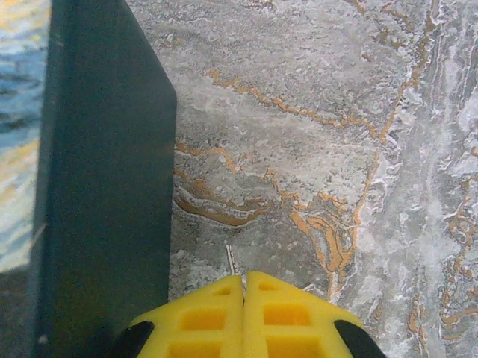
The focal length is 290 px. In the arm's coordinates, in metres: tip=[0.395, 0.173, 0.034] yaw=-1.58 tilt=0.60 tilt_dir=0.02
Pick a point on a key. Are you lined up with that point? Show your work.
Key: pixel (231, 259)
Spot straight below the gripper: (244, 279)
Offset right in the image ≈ -0.005 m
Offset up in the image ≈ 0.007 m
Image right, in the arm's axes = (cos(yaw), sin(yaw)) = (cos(-1.58), sin(-1.58)) = (-0.009, -1.000)
Image up, in the arm's axes = (-sin(yaw), cos(yaw)) = (1.000, -0.009)
Move = offset right × image right + offset up × image up = -0.005 × (-0.009, -1.000) + 0.007 × (1.000, -0.009) = (0.007, 0.005) m
Goal = tip + move = (0.395, 0.173) + (0.007, 0.005) = (0.402, 0.178) m
Distance to move = √(0.007² + 0.005²) = 0.009 m
Lined up (within 0.02 m)? 0.009 < 0.02, so yes
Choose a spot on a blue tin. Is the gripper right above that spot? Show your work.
Blue tin: pixel (104, 186)
Spot straight below the gripper: (244, 279)
Offset right in the image ≈ -0.027 m
Offset up in the image ≈ 0.029 m
Image right, in the arm's axes = (cos(yaw), sin(yaw)) = (cos(-1.58), sin(-1.58)) = (-0.009, -1.000)
Image up, in the arm's axes = (-sin(yaw), cos(yaw)) = (1.000, -0.009)
Move = offset right × image right + offset up × image up = -0.027 × (-0.009, -1.000) + 0.029 × (1.000, -0.009) = (0.029, 0.027) m
Goal = tip + move = (0.395, 0.173) + (0.029, 0.027) = (0.424, 0.200) m
Distance to move = √(0.029² + 0.027²) = 0.040 m
Lined up (within 0.02 m)? 0.040 ≥ 0.02, so no
